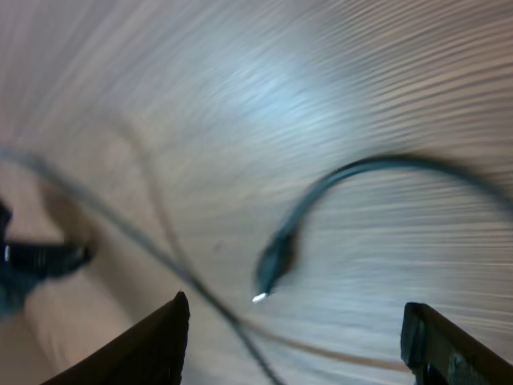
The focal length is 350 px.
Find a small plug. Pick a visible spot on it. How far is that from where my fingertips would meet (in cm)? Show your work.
Where the fingertips would meet: pixel (299, 318), depth ~ 9.5 cm
Small plug: pixel (276, 261), depth ~ 21.5 cm
Ahead = object depth - fingertip depth = 21.5 - 9.5 = 12.0 cm
Right of the fingertips ~ -1.5 cm
Down from the fingertips ~ 0.8 cm
Total distance = sqrt(ahead**2 + right**2 + down**2) = sqrt(12.0**2 + (-1.5)**2 + 0.8**2) = 12.1 cm
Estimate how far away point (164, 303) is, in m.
0.34
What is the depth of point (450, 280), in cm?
15.6
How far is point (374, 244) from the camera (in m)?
0.17
